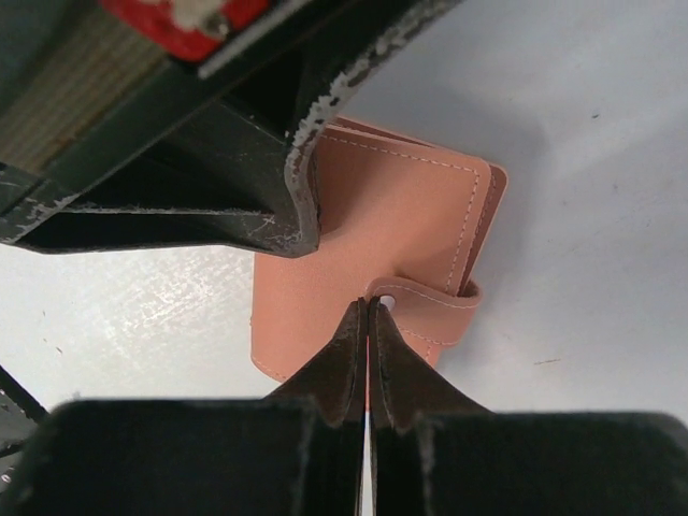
distance from camera to the spot at pixel (156, 486) (cm) = 3.0
measured distance the spot at pixel (59, 371) to the spot at pixel (341, 462) (cm) = 27.7
the spot at pixel (417, 405) camera depth (cm) = 7.2
the spot at pixel (158, 295) camera range (cm) = 21.8
the spot at pixel (341, 462) z distance from camera (cm) = 4.9
the spot at pixel (427, 42) camera range (cm) = 13.4
farther of the spot at pixel (330, 267) and the spot at pixel (59, 371) = spot at pixel (59, 371)
